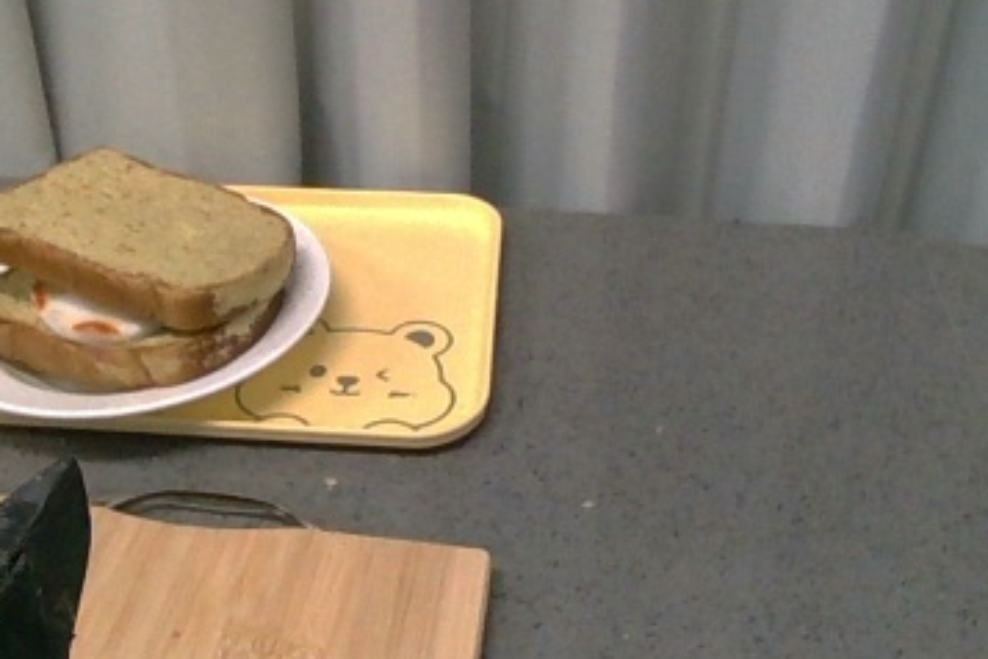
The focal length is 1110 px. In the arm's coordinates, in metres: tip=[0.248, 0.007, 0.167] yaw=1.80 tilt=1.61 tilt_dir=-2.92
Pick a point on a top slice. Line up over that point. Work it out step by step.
Top slice: at (164, 247)
Where the gripper would land: below the image
Gap right in the image ≈ -0.138 m
Gap up in the image ≈ 0.381 m
Image right, in the arm's axes = (cos(yaw), sin(yaw)) = (cos(1.80), sin(1.80)) = (-0.227, 0.974)
Image up, in the arm's axes = (-sin(yaw), cos(yaw)) = (-0.974, -0.227)
Move = gap right × image right + gap up × image up = -0.138 × (-0.227, 0.974) + 0.381 × (-0.974, -0.227) = (-0.340, -0.221) m
Target = tip + move = (0.248, 0.007) + (-0.340, -0.221) = (-0.092, -0.214) m
Length of the move = √((-0.340)² + (-0.221)²) = 0.406 m
Lined up to begin with (within 0.02 m)? 0.406 ≥ 0.02, so no
